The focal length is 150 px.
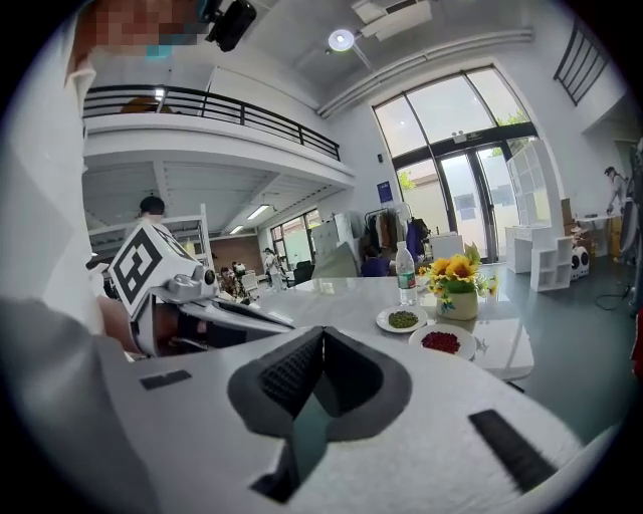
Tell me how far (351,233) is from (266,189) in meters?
2.15

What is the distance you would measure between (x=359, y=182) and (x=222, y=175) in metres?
3.06

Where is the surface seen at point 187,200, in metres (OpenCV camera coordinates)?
(-2.898, -1.101, 2.505)

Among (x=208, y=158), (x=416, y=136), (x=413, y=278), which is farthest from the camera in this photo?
(x=416, y=136)

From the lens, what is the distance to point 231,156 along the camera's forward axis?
1566 mm

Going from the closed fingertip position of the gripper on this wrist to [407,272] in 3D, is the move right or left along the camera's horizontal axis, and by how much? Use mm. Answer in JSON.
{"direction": "right", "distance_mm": 297}

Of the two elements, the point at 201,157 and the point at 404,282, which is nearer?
the point at 404,282

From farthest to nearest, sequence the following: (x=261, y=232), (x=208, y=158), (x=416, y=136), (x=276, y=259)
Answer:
1. (x=261, y=232)
2. (x=276, y=259)
3. (x=416, y=136)
4. (x=208, y=158)

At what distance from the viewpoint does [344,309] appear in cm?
58.6

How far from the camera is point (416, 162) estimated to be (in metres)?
2.80

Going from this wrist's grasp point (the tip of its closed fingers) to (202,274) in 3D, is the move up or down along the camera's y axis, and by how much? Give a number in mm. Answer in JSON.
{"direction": "up", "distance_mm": 28}

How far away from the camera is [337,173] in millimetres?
3198

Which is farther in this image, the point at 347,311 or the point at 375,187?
the point at 375,187

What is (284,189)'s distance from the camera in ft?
12.17

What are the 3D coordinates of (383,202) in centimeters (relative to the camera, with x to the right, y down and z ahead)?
(139.2, -114.5, 327.9)

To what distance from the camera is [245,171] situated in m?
2.43

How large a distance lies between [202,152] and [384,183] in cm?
341.6

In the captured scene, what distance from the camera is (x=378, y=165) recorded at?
10.489 ft

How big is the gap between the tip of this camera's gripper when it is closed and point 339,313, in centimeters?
50.1

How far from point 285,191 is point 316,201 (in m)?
1.11

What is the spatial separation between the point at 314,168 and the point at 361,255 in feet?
6.96

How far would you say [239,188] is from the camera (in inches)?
115.88

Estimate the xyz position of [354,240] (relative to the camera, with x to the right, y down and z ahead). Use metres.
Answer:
(0.716, -0.261, 3.440)

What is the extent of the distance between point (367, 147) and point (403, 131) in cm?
98.5

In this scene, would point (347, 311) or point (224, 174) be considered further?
point (224, 174)

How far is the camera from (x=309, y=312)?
623 mm

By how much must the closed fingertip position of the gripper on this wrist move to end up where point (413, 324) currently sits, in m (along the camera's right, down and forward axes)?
(0.259, 0.152, 0.257)
